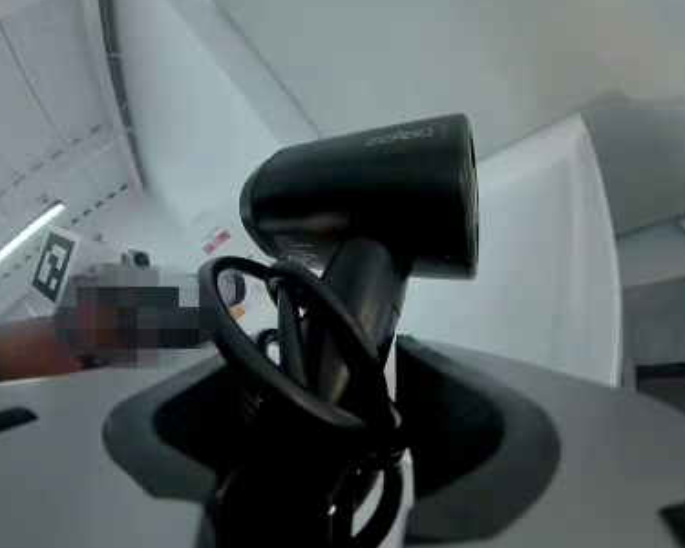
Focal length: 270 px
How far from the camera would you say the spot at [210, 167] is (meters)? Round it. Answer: It's 1.37 meters away.
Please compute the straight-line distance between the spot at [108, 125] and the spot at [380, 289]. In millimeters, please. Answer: Close to 3182 millimeters.
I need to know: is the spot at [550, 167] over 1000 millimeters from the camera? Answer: No
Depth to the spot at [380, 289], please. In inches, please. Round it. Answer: It's 4 inches away.
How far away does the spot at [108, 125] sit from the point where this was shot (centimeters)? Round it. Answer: Estimated at 188 centimeters.
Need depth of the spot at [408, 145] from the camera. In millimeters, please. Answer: That's 104 millimeters.
